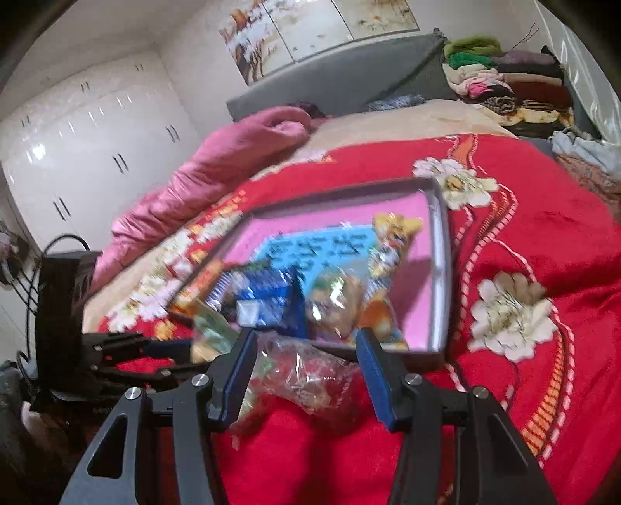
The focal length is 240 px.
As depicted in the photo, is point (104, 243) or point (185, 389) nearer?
point (185, 389)

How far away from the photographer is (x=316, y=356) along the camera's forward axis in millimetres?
129

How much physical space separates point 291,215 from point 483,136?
485 mm

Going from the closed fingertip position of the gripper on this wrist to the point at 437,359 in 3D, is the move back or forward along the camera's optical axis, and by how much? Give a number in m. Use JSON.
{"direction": "back", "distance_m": 0.019}

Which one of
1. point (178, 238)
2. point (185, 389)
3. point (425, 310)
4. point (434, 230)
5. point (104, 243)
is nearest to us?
point (185, 389)

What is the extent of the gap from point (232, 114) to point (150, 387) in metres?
2.670

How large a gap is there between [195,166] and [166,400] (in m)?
0.849

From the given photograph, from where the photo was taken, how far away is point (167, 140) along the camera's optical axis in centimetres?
209.5

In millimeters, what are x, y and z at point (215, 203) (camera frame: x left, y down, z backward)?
(323, -239, -764)

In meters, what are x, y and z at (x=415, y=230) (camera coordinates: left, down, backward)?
(-0.081, -0.031, -0.166)

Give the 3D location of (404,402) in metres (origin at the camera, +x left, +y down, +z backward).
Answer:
(-0.031, 0.042, -0.064)

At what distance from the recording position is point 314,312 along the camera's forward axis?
16.9 centimetres

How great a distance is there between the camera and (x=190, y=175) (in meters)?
0.721

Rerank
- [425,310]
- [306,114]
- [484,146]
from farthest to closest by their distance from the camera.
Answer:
[306,114] → [484,146] → [425,310]

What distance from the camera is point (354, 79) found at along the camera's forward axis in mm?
1435

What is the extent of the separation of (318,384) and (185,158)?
9.833 ft

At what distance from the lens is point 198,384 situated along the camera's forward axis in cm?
6.8

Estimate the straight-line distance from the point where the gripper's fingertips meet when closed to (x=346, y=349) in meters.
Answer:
0.023

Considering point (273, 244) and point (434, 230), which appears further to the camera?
point (273, 244)

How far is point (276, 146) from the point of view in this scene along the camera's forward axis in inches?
33.47

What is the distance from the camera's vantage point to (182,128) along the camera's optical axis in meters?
2.233

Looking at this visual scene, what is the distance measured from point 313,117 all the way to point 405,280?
1901 mm

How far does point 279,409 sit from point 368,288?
0.347 ft

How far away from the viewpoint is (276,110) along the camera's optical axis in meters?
1.086

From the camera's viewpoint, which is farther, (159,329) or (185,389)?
(159,329)

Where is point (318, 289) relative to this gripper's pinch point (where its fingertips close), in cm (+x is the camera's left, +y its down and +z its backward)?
(-0.7, -2.4, -4.7)

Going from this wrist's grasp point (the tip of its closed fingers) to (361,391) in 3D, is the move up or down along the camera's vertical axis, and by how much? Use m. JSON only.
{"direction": "down", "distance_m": 0.036}
